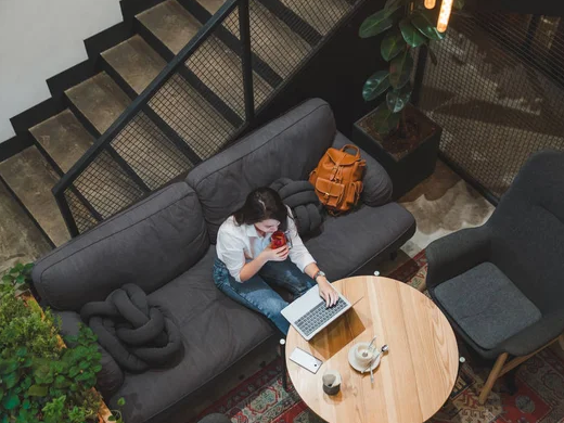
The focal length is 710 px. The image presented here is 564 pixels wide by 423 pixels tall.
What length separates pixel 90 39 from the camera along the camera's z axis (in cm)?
509

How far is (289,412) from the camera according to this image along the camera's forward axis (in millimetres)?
4032

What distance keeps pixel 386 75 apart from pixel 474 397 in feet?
6.51

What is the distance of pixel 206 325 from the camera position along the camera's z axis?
12.9 feet

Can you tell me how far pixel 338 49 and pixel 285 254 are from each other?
1508 mm

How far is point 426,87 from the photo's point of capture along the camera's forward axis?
212 inches

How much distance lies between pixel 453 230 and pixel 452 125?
0.92 metres

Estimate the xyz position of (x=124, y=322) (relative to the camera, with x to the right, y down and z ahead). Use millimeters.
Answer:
(-831, 586, 3755)

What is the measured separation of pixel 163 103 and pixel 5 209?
162 cm

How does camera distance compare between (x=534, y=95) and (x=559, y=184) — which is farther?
(x=534, y=95)

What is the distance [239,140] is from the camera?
169 inches

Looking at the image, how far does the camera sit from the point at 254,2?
4.23 metres

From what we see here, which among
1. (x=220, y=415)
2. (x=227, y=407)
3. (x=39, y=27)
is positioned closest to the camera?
(x=220, y=415)

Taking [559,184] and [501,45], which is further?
[501,45]

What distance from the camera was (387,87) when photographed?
4.36m

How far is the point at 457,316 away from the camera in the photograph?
3.85 metres

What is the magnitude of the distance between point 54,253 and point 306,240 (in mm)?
1440

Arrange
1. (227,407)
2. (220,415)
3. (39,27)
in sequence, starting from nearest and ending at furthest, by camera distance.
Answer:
(220,415) → (227,407) → (39,27)

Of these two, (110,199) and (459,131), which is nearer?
(110,199)

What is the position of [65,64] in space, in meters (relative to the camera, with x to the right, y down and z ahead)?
(-1.54, -1.05, 5.10)

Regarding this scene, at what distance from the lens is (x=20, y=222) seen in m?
5.03

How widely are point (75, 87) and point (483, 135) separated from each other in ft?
9.84

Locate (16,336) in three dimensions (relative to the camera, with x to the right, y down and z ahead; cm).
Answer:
(-120, 57, 324)
